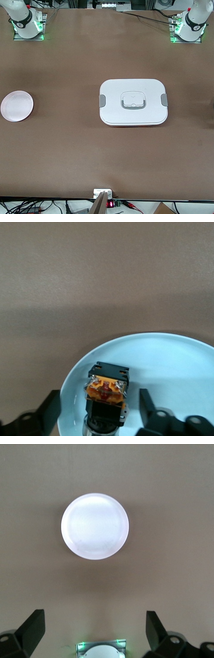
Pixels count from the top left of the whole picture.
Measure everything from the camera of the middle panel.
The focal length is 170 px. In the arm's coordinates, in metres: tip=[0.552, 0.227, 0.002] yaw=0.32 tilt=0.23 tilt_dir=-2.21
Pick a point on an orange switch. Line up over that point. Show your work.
Orange switch: at (106, 395)
Going straight down, the gripper lands at: (100, 396)
Gap right in the picture ≈ 0.010 m
Gap up in the picture ≈ 0.014 m
Picture right, in the arm's axes = (cos(yaw), sin(yaw)) = (cos(0.32), sin(0.32)) = (0.949, 0.315)
Picture up, in the arm's axes = (-sin(yaw), cos(yaw)) = (-0.315, 0.949)
Move = gap right · picture right + gap up · picture up = 0.010 · (0.949, 0.315) + 0.014 · (-0.315, 0.949) = (0.005, 0.016) m
Target = tip + move = (0.552, 0.227) + (0.005, 0.016) = (0.557, 0.243) m
Distance to move = √(0.005² + 0.016²) = 0.017 m
Already lined up (within 0.02 m)? 0.017 < 0.02, so yes
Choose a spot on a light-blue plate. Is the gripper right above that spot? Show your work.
Light-blue plate: at (189, 369)
Going straight down, the gripper lands at: (100, 396)
Gap right in the picture ≈ 0.080 m
Gap up in the picture ≈ 0.028 m
Picture right, in the arm's axes = (cos(yaw), sin(yaw)) = (cos(0.32), sin(0.32)) = (0.949, 0.315)
Picture up, in the arm's axes = (-sin(yaw), cos(yaw)) = (-0.315, 0.949)
Move = gap right · picture right + gap up · picture up = 0.080 · (0.949, 0.315) + 0.028 · (-0.315, 0.949) = (0.067, 0.052) m
Target = tip + move = (0.552, 0.227) + (0.067, 0.052) = (0.619, 0.279) m
Distance to move = √(0.067² + 0.052²) = 0.085 m
Lined up (within 0.02 m)? 0.085 ≥ 0.02, so no
